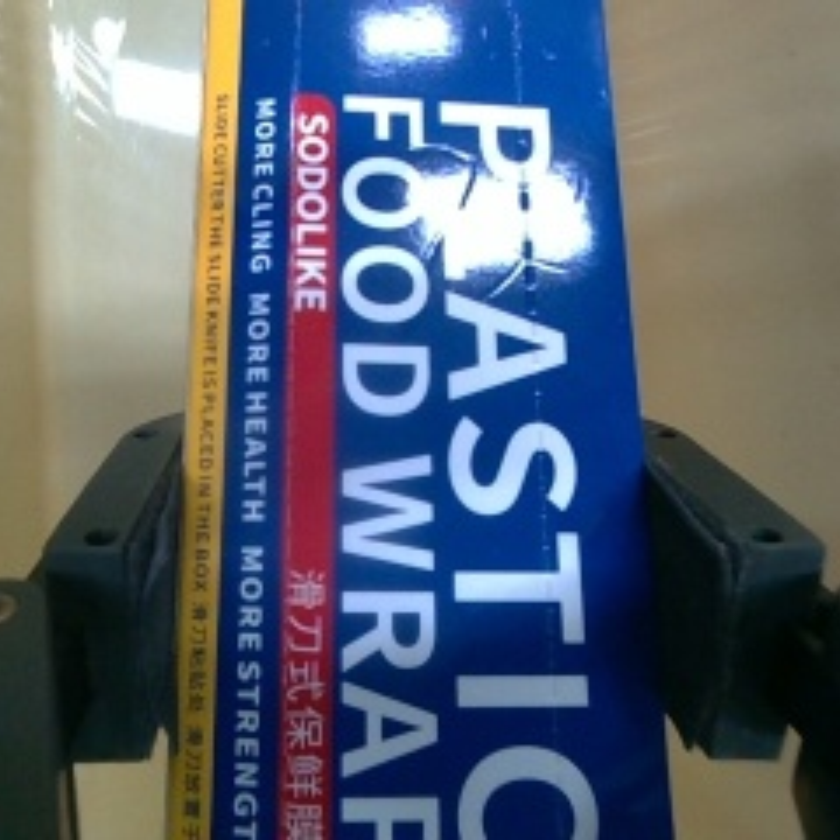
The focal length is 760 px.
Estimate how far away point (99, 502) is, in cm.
7.9
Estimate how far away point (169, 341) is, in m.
0.234
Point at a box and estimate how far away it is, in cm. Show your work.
Location: (418, 701)
Edges: (187, 420), (638, 420)
Size in pixels = 638 - 187 = 451 px
True size ≈ 5.3 cm
Depth = focal length × true size / size in pixels = 760 × 5.3 / 451 = 8.9 cm
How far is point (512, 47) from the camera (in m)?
0.102
